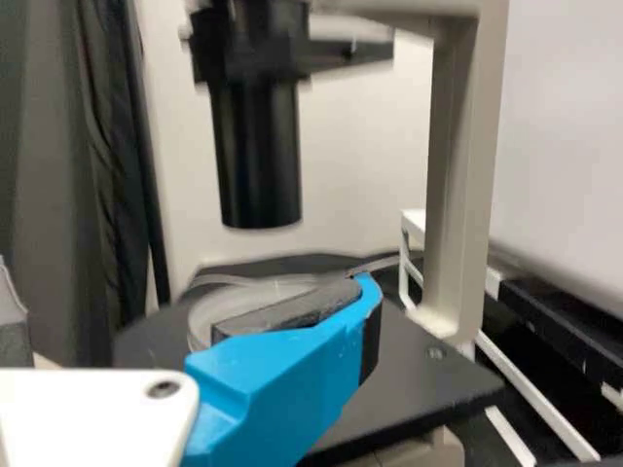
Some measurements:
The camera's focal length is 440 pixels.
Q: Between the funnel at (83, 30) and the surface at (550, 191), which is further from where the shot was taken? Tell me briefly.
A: This image doesn't seem to have a funnel in it.
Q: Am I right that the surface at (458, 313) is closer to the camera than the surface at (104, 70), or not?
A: Yes
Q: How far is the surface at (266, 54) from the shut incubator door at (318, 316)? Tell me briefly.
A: No shut incubator door in view, so I can't say.
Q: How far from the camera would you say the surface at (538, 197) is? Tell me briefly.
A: 351 mm, roughly.
